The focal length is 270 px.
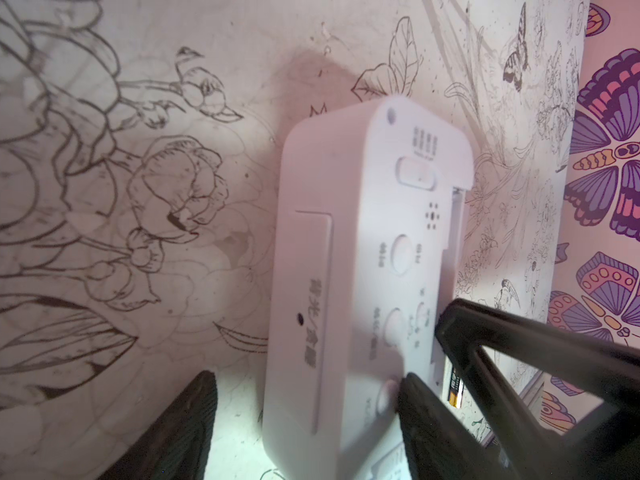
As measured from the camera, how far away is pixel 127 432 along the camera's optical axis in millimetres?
82

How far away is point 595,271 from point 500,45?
49.9 centimetres

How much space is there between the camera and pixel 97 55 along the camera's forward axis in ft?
0.222

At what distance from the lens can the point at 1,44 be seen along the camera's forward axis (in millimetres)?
57

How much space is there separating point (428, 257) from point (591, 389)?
6.0cm

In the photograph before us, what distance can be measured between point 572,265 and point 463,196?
24.38 inches

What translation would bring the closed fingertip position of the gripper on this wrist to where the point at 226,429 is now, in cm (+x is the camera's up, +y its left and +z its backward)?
(-2.0, 3.2, -0.9)

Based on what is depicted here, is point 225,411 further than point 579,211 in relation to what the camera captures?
No

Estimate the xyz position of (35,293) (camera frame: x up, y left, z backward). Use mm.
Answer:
(-13, 72, -65)

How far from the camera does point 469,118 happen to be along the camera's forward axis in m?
0.220

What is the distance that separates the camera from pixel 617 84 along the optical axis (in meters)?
0.510

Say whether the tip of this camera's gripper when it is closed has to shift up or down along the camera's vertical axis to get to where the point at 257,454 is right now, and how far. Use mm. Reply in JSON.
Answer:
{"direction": "down", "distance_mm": 38}

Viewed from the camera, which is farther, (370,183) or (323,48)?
(323,48)

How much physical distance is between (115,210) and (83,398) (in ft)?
0.166

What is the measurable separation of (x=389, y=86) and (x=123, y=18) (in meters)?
0.123

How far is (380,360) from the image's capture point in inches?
3.43

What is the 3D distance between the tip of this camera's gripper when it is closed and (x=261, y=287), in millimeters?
39

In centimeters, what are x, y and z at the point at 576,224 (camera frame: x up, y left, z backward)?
(2.9, -49.8, -54.9)

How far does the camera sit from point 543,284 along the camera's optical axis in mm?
488

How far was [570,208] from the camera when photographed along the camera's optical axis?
1.820ft

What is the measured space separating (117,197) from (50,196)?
0.014m

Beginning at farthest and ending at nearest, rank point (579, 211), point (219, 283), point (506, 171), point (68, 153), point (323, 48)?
point (579, 211) > point (506, 171) > point (323, 48) > point (219, 283) > point (68, 153)

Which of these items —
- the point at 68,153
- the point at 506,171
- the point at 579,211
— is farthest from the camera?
the point at 579,211

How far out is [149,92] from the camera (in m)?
0.076

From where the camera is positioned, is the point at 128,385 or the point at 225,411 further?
the point at 225,411

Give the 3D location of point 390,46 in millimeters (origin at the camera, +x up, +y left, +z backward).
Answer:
(99, -38, -147)

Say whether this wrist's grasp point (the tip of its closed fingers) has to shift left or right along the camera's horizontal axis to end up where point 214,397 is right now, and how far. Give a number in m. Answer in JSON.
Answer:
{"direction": "left", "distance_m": 0.033}
